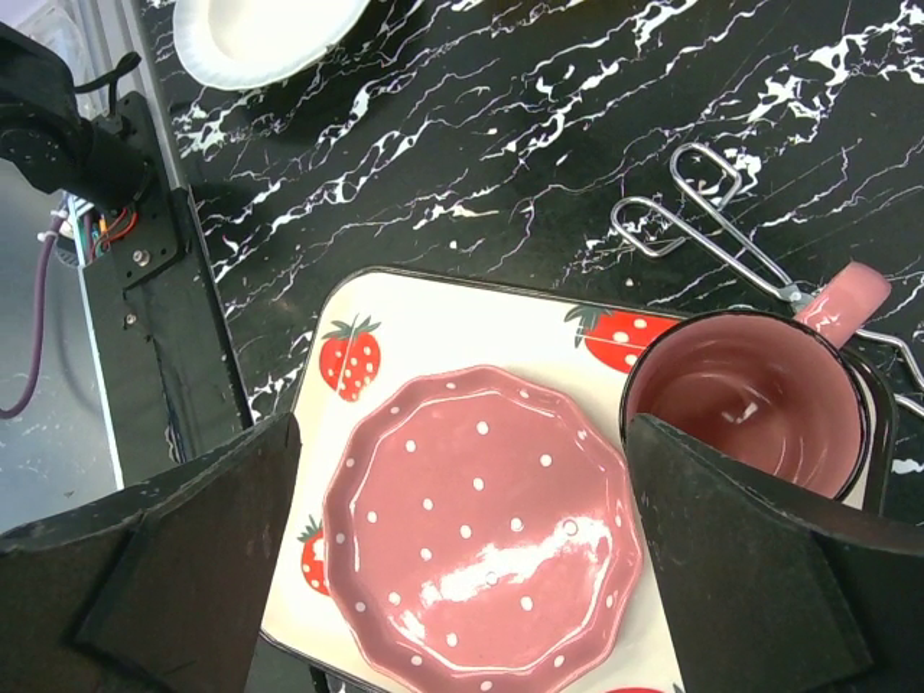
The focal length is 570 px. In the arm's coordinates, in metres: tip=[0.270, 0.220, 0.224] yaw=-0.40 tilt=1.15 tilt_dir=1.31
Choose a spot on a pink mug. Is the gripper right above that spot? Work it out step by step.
Pink mug: pixel (755, 383)
Spot straight below the gripper: (567, 467)
Offset right in the image ≈ 0.106 m
Offset up in the image ≈ 0.040 m
Image right, in the arm's axes = (cos(yaw), sin(yaw)) = (cos(-0.40), sin(-0.40)) = (0.921, -0.389)
Image up, in the arm's axes = (-sin(yaw), cos(yaw)) = (0.389, 0.921)
Move = offset right × image right + offset up × image up = 0.106 × (0.921, -0.389) + 0.040 × (0.389, 0.921) = (0.113, -0.004) m
New position = tip + move = (0.270, 0.220) + (0.113, -0.004) = (0.383, 0.216) m
Distance to move = √(0.113² + (-0.004)²) = 0.113 m
Lined up (within 0.02 m)? 0.113 ≥ 0.02, so no
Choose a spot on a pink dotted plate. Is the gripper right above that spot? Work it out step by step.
Pink dotted plate: pixel (485, 555)
Spot straight below the gripper: (567, 467)
Offset right in the image ≈ -0.051 m
Offset up in the image ≈ -0.051 m
Image right, in the arm's axes = (cos(yaw), sin(yaw)) = (cos(-0.40), sin(-0.40)) = (0.921, -0.389)
Image up, in the arm's axes = (-sin(yaw), cos(yaw)) = (0.389, 0.921)
Move = offset right × image right + offset up × image up = -0.051 × (0.921, -0.389) + (-0.051) × (0.389, 0.921) = (-0.067, -0.027) m
New position = tip + move = (0.270, 0.220) + (-0.067, -0.027) = (0.203, 0.193) m
Distance to move = √((-0.067)² + (-0.027)²) = 0.072 m
Lined up (within 0.02 m)? 0.072 ≥ 0.02, so no
